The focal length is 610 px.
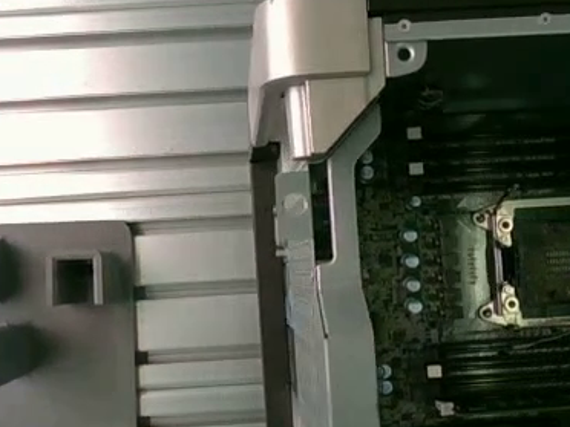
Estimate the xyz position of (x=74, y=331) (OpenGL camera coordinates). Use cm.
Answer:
(-12.7, -7.1, -35.5)

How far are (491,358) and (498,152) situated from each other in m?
0.122

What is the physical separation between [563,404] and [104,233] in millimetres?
289

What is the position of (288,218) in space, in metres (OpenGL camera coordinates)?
(0.001, -0.002, -0.223)

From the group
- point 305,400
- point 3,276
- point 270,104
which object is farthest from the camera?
point 3,276

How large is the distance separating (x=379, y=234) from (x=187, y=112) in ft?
0.455

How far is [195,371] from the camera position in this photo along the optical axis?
0.364 metres

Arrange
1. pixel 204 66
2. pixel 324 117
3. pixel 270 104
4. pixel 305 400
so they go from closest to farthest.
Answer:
1. pixel 324 117
2. pixel 270 104
3. pixel 305 400
4. pixel 204 66

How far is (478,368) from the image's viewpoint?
0.356 metres

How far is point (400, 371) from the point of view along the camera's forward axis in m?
0.354

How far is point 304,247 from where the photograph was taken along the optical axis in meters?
0.244

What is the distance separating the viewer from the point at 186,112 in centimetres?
37.8

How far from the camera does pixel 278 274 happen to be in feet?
1.165

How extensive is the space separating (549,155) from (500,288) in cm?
8.5

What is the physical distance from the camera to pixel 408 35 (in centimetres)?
21.7

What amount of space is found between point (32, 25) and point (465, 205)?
0.940 ft

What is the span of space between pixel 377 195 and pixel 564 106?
0.404ft

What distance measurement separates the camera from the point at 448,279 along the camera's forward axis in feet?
1.174

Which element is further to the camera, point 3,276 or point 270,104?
point 3,276

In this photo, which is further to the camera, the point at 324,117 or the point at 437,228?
the point at 437,228

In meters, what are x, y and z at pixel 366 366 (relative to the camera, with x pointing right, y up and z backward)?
(0.027, -0.051, -0.203)

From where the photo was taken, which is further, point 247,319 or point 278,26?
point 247,319

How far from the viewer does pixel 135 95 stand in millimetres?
377
